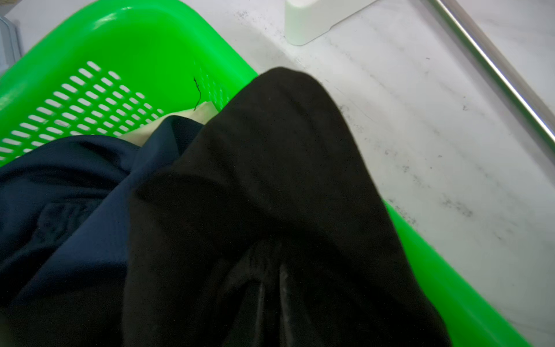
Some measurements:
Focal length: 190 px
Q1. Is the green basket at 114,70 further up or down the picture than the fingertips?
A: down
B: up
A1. B: up

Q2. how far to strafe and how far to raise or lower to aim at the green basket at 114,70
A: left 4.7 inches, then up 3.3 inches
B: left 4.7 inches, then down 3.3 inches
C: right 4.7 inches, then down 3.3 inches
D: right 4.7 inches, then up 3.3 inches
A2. A: left 4.7 inches, then up 3.3 inches

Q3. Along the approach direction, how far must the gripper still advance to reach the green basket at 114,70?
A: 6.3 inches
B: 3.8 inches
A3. B: 3.8 inches

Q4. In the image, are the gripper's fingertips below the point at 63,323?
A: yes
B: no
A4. B: no

